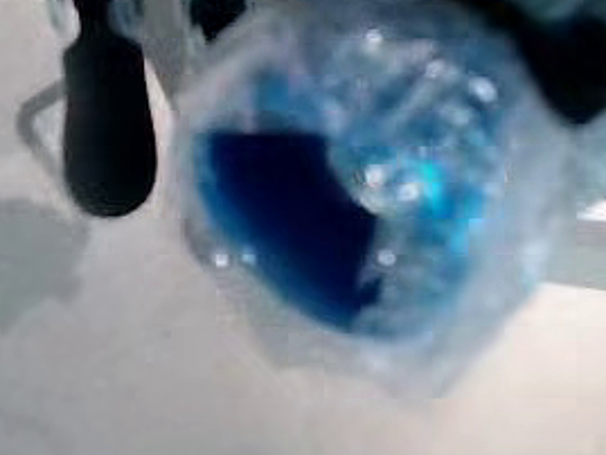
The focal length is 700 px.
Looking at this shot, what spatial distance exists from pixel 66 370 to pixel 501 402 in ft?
1.837

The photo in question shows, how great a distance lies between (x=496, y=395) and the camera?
86.9 cm

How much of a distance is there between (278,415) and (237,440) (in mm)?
48

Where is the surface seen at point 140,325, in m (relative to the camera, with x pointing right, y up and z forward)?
(-0.132, -0.080, 0.569)

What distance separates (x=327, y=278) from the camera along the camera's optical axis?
4.16 inches

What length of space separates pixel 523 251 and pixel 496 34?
1.18 inches

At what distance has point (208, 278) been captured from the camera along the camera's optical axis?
0.607 metres

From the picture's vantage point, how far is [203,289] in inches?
23.84

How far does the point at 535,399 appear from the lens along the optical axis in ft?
3.026

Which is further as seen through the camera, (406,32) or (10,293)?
(10,293)

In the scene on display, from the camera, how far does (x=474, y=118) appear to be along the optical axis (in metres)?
0.095

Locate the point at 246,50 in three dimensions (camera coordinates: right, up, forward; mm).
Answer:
(-9, 28, 112)

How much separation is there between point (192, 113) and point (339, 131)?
25mm

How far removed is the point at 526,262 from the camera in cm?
10.1

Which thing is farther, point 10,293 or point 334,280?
point 10,293

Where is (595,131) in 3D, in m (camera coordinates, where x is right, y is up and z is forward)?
(0.035, 0.012, 0.086)

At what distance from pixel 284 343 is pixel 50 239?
24.1 cm

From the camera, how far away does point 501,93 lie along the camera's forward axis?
9.3cm

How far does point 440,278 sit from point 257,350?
556mm

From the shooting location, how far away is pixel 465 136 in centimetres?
9.5

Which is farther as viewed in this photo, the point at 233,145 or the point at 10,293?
the point at 10,293
